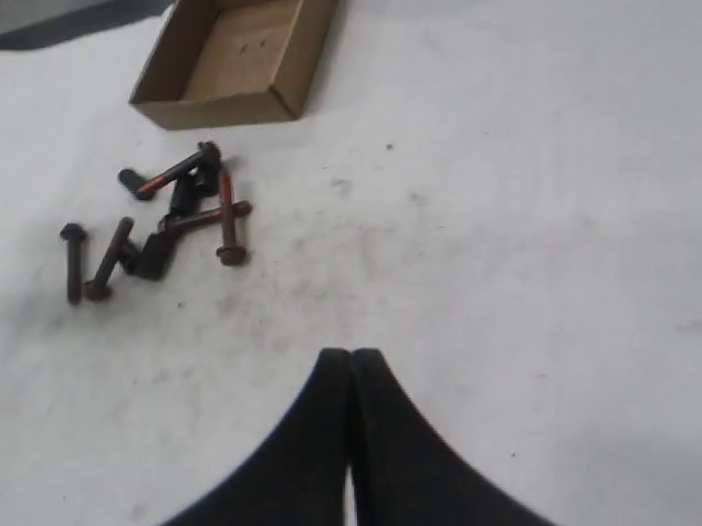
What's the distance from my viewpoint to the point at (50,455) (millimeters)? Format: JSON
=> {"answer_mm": 372}
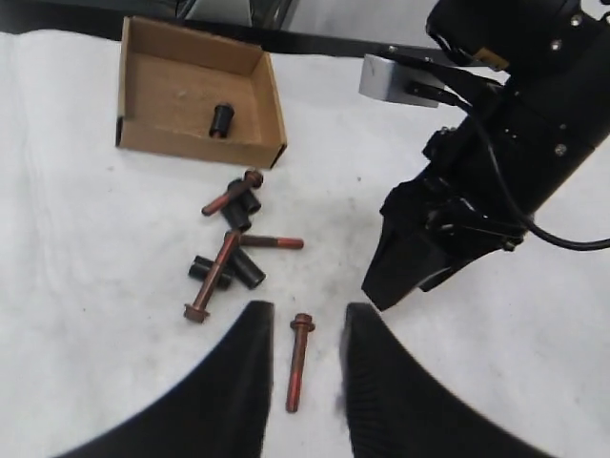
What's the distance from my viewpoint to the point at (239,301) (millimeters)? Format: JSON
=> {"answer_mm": 379}
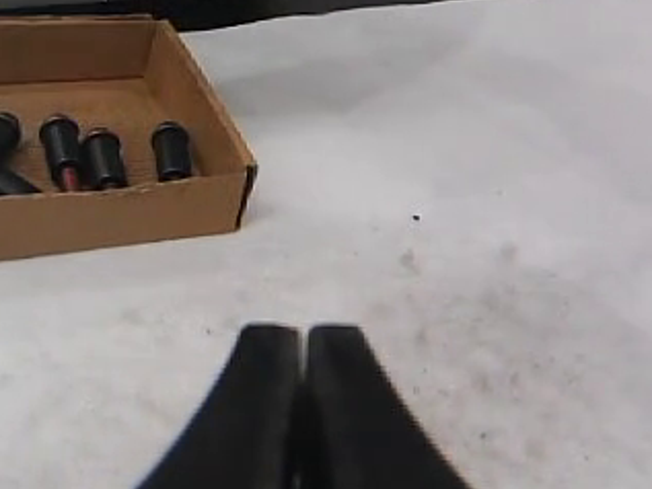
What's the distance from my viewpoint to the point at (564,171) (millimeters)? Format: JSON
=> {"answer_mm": 624}
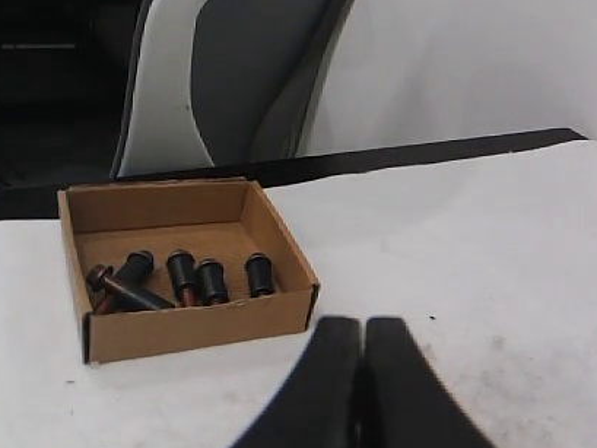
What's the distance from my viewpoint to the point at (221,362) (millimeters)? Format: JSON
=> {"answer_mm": 483}
